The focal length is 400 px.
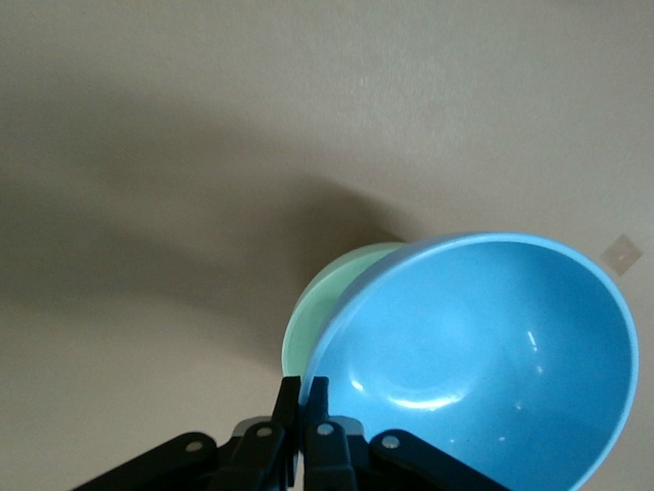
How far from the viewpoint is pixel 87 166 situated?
229 mm

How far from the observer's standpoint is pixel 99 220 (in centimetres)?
24.2

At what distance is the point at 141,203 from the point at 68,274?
69 millimetres

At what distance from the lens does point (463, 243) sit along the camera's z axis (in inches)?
5.19

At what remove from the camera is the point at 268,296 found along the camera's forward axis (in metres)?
0.276

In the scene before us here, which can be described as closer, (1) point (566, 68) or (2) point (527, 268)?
(2) point (527, 268)

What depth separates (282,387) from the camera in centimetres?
15.1

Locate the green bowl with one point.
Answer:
(322, 306)

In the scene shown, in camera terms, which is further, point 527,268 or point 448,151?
point 448,151

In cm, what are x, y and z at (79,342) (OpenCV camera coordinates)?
(-17.2, 6.3, 27.0)

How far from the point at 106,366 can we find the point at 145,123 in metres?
0.173

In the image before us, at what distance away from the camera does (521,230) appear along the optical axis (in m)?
0.285

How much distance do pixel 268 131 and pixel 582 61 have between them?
20.2cm

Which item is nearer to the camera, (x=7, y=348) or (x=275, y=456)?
(x=275, y=456)

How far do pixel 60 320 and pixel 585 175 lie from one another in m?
0.373

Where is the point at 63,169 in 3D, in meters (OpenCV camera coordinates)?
(-0.155, -0.047, 0.228)

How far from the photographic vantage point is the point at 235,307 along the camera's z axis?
0.276m

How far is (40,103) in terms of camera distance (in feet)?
0.702

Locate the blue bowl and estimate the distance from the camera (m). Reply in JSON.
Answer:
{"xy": [475, 359], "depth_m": 0.190}
